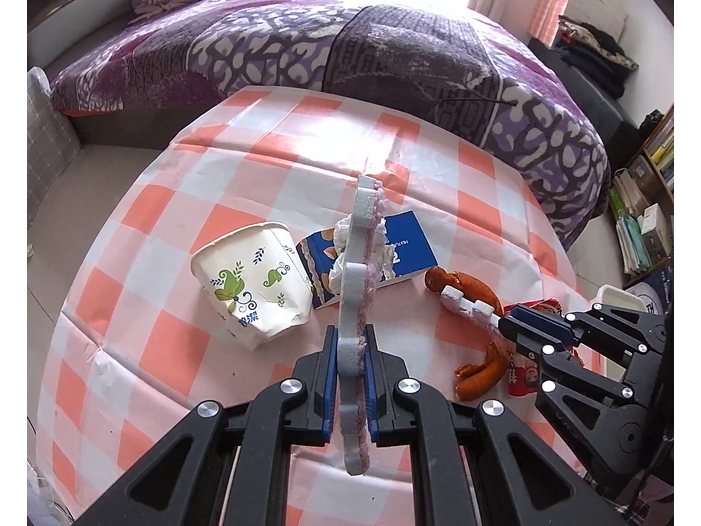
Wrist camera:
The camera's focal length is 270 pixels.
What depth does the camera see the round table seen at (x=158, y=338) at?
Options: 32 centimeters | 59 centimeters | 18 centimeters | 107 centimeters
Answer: 18 centimeters
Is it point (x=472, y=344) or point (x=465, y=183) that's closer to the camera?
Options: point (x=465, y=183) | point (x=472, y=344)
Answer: point (x=472, y=344)
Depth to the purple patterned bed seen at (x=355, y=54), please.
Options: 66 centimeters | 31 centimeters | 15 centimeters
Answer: 31 centimeters
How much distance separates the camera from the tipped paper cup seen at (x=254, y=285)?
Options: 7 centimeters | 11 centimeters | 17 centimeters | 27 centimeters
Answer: 17 centimeters
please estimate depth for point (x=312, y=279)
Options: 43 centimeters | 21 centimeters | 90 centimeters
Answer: 21 centimeters
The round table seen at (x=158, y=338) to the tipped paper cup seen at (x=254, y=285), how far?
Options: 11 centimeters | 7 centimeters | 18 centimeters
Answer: 11 centimeters
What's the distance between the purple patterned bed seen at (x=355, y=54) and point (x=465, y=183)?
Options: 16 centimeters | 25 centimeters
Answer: 25 centimeters
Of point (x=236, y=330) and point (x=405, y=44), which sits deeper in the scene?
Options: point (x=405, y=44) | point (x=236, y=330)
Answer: point (x=405, y=44)
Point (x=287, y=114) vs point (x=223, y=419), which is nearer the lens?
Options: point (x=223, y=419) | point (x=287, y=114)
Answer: point (x=223, y=419)
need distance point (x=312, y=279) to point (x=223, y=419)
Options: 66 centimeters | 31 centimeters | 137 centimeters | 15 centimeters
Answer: 15 centimeters
